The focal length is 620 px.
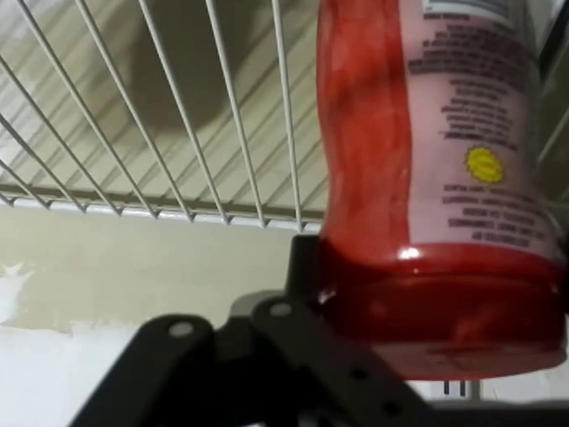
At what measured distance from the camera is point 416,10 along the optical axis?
161 mm

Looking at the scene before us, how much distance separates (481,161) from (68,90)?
8.26 inches

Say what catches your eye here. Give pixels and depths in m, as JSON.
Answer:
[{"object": "orange container", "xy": [367, 109], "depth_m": 0.159}]

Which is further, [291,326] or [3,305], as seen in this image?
[3,305]

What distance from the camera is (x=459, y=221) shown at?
13.7cm

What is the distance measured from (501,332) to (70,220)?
37.6 centimetres

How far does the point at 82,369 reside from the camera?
425 millimetres

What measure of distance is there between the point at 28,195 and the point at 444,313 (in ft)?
1.189

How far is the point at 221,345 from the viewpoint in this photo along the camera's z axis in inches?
4.69

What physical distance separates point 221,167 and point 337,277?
8.91 inches

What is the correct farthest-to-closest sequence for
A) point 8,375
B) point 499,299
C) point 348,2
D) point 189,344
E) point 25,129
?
point 8,375 > point 25,129 > point 348,2 > point 499,299 > point 189,344

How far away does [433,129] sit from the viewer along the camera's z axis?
14.9 centimetres

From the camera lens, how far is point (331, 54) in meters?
0.175

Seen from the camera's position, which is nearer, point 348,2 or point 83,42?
point 348,2

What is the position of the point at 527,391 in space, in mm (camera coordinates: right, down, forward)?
(163, 119, 407)

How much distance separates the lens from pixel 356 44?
16.7 cm

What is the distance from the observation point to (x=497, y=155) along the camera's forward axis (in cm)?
14.7

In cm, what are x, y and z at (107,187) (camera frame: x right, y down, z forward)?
(-11.3, -1.7, 40.5)
